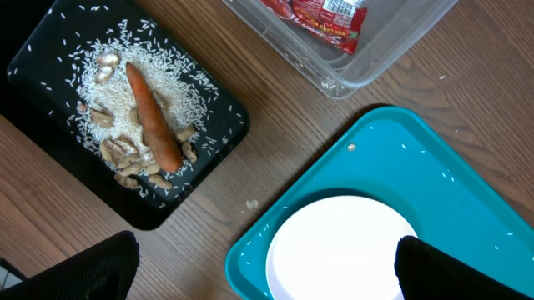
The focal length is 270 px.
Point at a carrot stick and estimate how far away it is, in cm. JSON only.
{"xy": [160, 138], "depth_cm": 29.9}
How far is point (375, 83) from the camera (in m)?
0.30
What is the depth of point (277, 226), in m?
0.34
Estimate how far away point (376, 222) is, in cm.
32.3
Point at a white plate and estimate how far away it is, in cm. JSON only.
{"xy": [332, 248], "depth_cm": 33.3}
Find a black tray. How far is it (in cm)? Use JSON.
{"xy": [28, 105], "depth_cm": 32.1}
